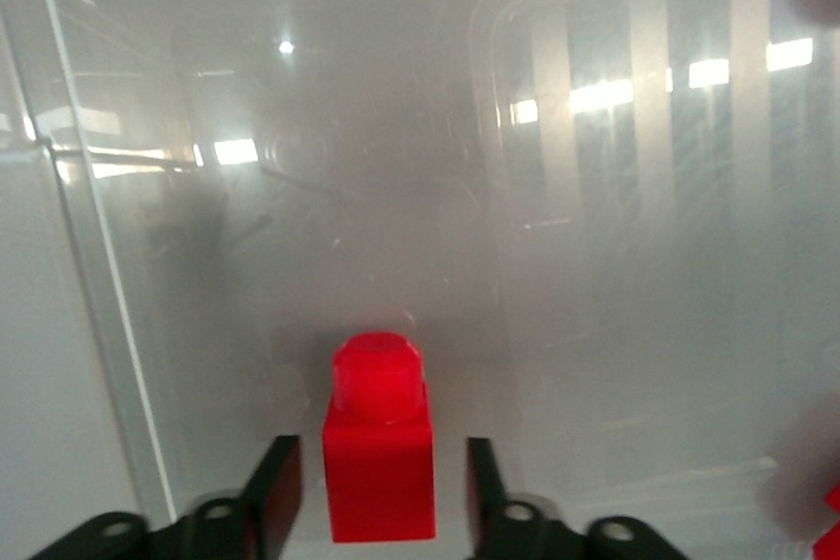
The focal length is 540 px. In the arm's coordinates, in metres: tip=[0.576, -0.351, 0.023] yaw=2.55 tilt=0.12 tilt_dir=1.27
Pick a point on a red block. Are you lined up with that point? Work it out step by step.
Red block: at (379, 452)
Spot straight below the gripper: (381, 487)
Error right in the image ≈ 0.000 m
Error up in the image ≈ 0.018 m
Image right, in the arm's axes = (cos(yaw), sin(yaw)) = (cos(2.55), sin(2.55)) = (-0.830, 0.558)
Image up, in the arm's axes = (-sin(yaw), cos(yaw)) = (-0.558, -0.830)
Move = error right × image right + error up × image up = 0.000 × (-0.830, 0.558) + 0.018 × (-0.558, -0.830) = (-0.010, -0.015) m
New position = tip + move = (0.576, -0.351) + (-0.010, -0.015) = (0.566, -0.366) m
Distance to move = √((-0.010)² + (-0.015)²) = 0.018 m
Lined up (within 0.02 m)? 0.018 < 0.02, so yes
